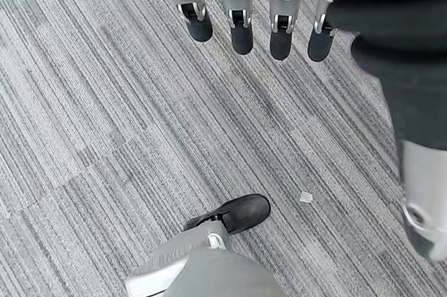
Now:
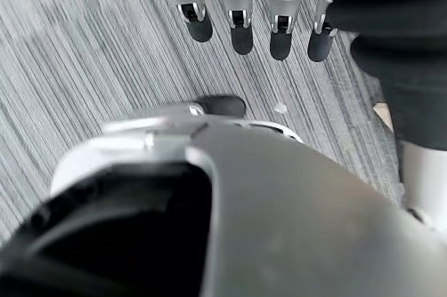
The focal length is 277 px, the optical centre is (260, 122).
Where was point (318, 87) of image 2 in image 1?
[339, 167]
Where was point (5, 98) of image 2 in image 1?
[49, 244]
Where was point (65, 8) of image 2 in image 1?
[96, 151]
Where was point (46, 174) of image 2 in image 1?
out of view
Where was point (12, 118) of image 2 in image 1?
[55, 264]
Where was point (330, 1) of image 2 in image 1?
on the gripper
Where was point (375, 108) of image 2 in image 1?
hidden
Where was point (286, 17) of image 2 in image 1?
on the gripper
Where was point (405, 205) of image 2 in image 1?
on the gripper
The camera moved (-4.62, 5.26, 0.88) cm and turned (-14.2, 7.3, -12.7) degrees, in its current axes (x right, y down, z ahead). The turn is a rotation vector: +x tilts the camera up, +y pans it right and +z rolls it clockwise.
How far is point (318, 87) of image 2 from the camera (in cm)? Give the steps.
In image 1: (339, 167)
Lens distortion: small
Without the rotation = (339, 167) rotated by (14.2, -7.3, 12.7) degrees = (297, 110)
Shift in y = 110 - 87 = 23 px
Pixels from centre = 110 - 122 = -12 px
Depth = (focal length · move down - pixels from centre · move ahead) / shift = (277 · 5.26 - (-12) · 0.88) / 23 = (1457.02 - (-10.56)) / 23 = 1467.58 / 23 = 63.8 cm
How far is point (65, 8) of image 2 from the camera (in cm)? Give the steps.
In image 1: (96, 151)
Lens distortion: small
Without the rotation = (96, 151) rotated by (14.2, -7.3, 12.7) degrees = (45, 36)
Shift in y = 36 - 8 = 28 px
Pixels from centre = 36 - 122 = -86 px
Depth = (focal length · move down - pixels from centre · move ahead) / shift = (277 · 5.26 - (-86) · 0.88) / 28 = (1457.02 - (-75.68)) / 28 = 1532.7 / 28 = 54.7 cm
